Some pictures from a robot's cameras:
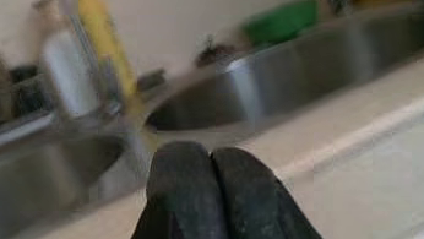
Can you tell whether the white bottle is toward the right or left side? left
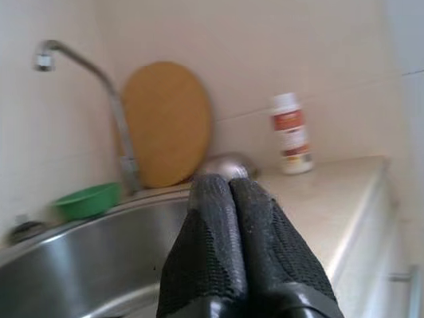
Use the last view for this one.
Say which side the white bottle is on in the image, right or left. right
